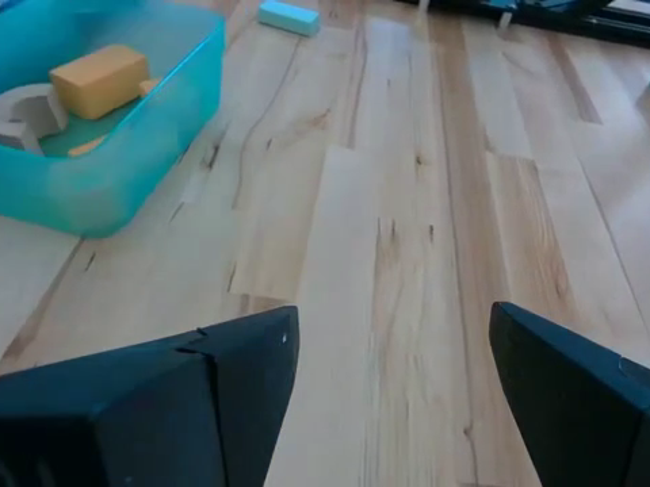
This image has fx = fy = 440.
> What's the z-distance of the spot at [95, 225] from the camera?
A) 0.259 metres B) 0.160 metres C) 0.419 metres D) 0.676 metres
A)
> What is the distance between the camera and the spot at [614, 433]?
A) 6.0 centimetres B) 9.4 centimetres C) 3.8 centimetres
A)
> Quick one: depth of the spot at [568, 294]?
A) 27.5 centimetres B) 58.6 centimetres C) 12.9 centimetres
A)
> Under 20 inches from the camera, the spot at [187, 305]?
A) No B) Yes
B)
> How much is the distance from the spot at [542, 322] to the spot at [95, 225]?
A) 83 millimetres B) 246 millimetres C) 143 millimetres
B)
